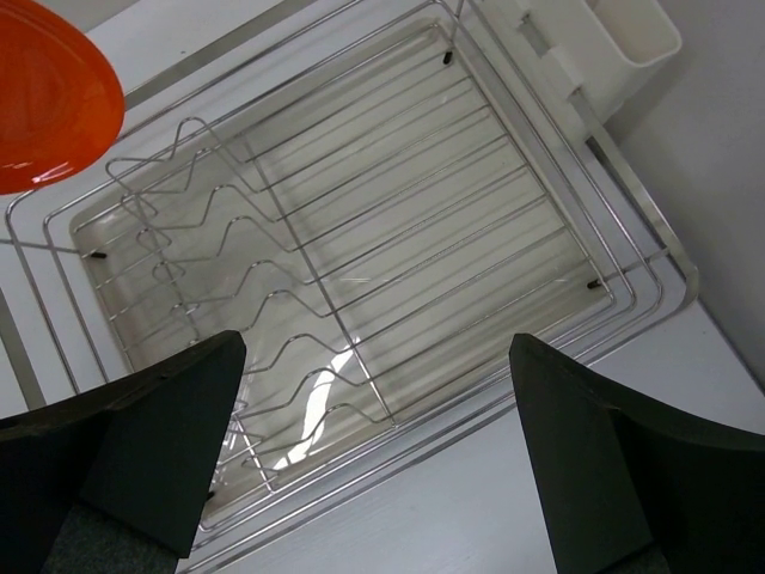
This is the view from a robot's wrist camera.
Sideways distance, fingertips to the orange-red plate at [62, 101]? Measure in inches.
left by 7.2 inches
